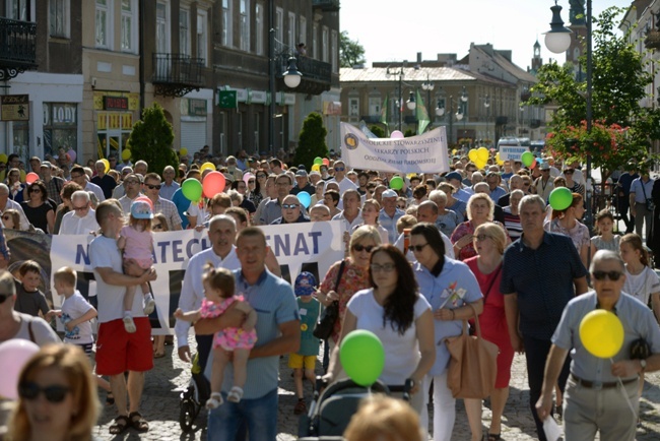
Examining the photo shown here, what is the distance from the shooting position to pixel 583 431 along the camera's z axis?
6738 millimetres

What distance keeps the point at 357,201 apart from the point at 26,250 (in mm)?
3425

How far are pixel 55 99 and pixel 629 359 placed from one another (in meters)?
23.6

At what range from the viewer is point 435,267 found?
8062 millimetres

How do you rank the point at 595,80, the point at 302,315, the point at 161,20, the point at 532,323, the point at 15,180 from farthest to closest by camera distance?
the point at 161,20 → the point at 595,80 → the point at 15,180 → the point at 302,315 → the point at 532,323

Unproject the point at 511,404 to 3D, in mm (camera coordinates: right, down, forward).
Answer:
(1563, 1589, 10352)

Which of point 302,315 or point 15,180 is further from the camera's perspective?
point 15,180

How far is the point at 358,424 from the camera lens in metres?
4.03

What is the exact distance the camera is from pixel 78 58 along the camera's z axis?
97.3ft

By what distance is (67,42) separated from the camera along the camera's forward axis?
95.5ft

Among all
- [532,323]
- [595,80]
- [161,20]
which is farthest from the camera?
[161,20]

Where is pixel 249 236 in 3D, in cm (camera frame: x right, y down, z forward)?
(-46, 9, 690)

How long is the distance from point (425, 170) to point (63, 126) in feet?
41.7

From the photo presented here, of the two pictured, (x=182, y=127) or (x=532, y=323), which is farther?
(x=182, y=127)

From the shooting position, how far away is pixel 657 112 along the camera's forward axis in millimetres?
27469

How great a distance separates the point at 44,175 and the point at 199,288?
10.5 m

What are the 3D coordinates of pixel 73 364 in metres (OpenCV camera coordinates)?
(-0.96, 0.54, 4.47)

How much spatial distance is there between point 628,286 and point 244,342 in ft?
17.6

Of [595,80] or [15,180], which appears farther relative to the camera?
[595,80]

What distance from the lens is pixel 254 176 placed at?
20828mm

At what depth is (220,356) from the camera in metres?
6.80

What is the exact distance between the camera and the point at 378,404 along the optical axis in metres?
4.08

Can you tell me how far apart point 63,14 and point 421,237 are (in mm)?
22664
